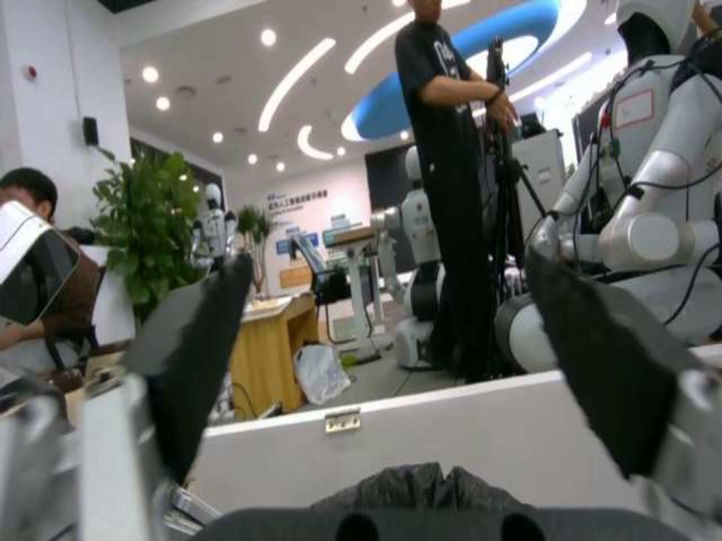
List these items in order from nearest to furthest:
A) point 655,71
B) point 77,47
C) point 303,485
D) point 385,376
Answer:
point 303,485, point 655,71, point 385,376, point 77,47

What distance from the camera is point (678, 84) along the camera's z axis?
0.870m

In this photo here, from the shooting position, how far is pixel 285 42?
161.28 inches

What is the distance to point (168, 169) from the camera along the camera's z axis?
10.616 ft

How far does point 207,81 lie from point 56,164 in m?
2.021

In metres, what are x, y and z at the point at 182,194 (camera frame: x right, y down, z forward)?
(-1.608, -0.508, 3.281)

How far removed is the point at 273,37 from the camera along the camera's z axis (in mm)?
3996

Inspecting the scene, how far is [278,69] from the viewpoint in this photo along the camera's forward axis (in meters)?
4.462

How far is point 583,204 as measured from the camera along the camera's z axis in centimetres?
114.9

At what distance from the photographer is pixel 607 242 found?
0.820 metres

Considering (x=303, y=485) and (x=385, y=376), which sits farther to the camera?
(x=385, y=376)

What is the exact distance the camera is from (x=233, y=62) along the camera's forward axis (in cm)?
420.3

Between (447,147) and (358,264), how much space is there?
151.1 cm

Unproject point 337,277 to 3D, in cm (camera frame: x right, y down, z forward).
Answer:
(-22.5, 4.8, 336.3)

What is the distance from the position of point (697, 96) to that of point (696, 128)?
5.5 centimetres

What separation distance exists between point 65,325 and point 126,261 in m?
1.181

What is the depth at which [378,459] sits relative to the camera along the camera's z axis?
448 mm

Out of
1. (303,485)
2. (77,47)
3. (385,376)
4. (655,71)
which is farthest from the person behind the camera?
(77,47)

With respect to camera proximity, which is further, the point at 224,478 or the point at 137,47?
the point at 137,47

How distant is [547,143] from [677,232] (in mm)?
1720

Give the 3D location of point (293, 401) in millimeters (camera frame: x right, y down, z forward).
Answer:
(-383, 553, 2063)

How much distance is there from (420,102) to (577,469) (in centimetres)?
141.7
